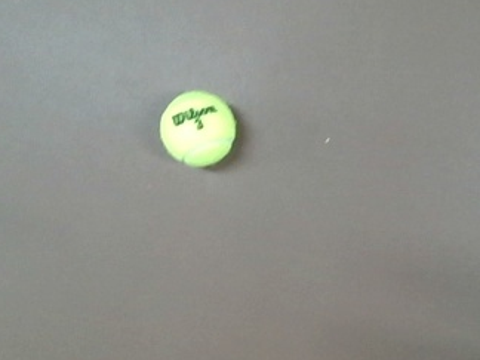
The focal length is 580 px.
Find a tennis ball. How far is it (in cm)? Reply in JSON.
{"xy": [199, 125], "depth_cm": 50.6}
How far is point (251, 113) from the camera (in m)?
0.566
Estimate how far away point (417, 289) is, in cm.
58.1
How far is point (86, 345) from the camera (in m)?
0.595
